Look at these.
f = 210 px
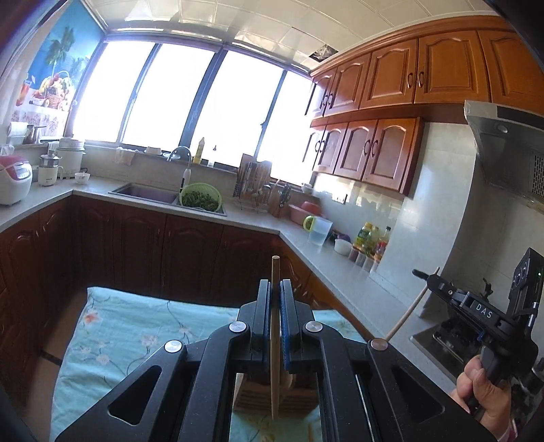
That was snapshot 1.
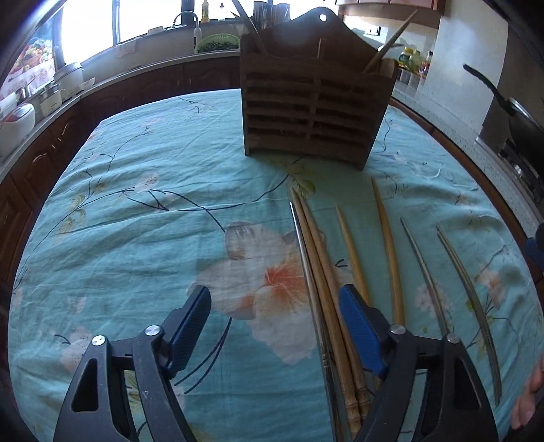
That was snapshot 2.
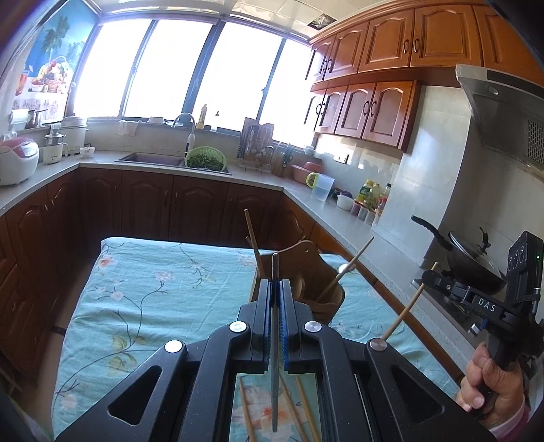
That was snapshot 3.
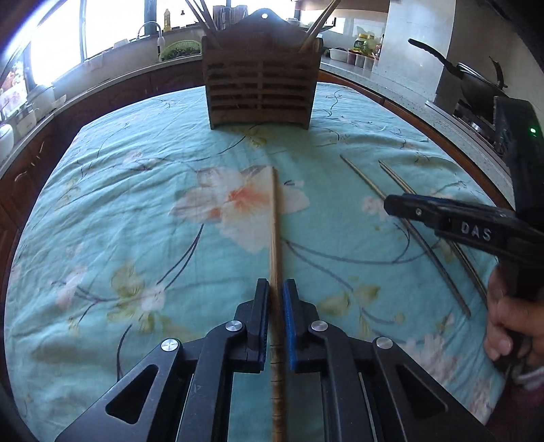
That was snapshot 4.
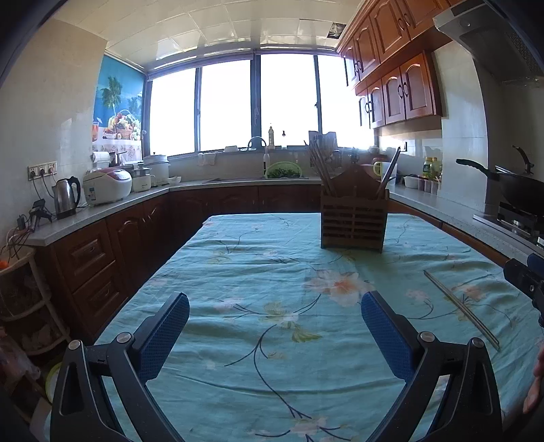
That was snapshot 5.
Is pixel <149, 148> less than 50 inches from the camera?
No.
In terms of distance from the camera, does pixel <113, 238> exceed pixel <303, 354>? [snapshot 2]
Yes.
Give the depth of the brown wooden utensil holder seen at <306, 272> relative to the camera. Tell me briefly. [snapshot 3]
Approximately 14.0 inches.
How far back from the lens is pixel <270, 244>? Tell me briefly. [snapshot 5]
Approximately 18.9 inches.
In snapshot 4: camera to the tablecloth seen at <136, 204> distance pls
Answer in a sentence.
It's roughly 6.7 inches from the lens.
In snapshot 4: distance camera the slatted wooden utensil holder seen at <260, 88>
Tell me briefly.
8.8 inches, roughly.
